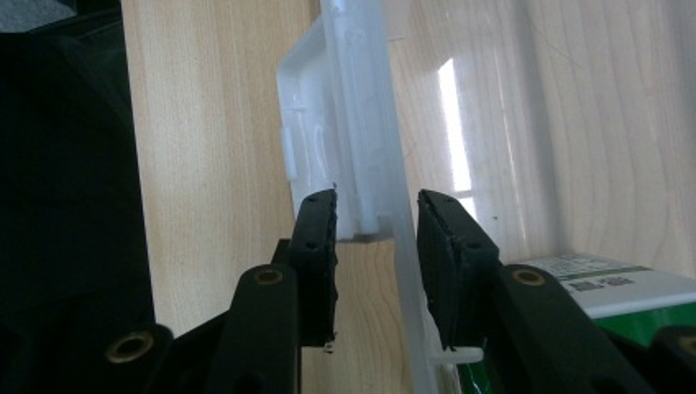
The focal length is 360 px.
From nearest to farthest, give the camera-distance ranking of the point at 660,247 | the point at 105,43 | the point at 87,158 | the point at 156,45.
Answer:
the point at 660,247 < the point at 156,45 < the point at 87,158 < the point at 105,43

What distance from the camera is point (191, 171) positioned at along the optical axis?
0.188 m

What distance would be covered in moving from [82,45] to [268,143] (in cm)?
22.3

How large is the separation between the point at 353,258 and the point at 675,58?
182 millimetres

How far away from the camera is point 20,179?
0.662ft

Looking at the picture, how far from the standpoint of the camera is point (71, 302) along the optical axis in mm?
208

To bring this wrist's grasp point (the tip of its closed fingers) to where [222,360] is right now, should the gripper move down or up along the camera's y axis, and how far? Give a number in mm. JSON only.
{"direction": "down", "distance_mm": 17}

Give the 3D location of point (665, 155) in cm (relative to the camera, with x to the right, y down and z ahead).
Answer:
(15.2, -2.0, 16.9)

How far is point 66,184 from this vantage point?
216mm

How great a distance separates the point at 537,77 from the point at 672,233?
0.097 meters

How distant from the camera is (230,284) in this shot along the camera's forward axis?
0.604ft

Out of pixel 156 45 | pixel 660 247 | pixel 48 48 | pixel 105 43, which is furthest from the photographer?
pixel 105 43

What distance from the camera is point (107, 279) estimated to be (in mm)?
220

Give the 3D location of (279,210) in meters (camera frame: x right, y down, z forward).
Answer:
(-0.035, 0.007, 0.183)

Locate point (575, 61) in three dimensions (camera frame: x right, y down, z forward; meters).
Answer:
(0.112, -0.066, 0.174)

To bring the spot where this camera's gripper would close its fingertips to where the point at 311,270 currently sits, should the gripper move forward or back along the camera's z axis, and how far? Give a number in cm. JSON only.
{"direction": "back", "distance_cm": 3.7}

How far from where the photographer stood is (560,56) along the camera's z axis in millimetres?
174

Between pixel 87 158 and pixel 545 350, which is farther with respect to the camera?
pixel 87 158

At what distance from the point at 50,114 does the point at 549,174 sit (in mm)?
303

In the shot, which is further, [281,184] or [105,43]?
[105,43]

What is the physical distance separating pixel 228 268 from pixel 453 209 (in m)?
0.133

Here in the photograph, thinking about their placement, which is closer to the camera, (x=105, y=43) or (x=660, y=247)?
(x=660, y=247)

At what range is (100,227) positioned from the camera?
0.728 ft

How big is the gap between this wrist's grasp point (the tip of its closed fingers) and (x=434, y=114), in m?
0.089

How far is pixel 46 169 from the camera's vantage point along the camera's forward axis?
212 mm

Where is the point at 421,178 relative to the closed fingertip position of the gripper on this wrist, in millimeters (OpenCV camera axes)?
(28, -16, 66)

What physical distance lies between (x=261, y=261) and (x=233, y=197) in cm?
3.6
